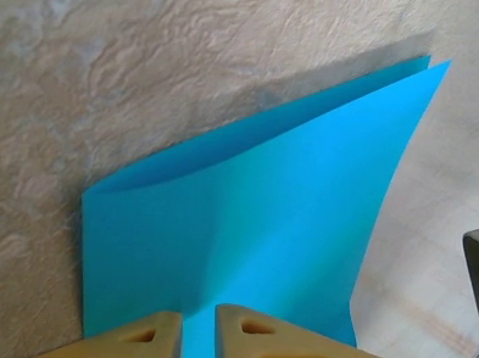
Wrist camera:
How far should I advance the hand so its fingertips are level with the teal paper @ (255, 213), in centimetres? 0.8 centimetres
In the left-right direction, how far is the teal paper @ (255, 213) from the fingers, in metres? 0.012 metres right
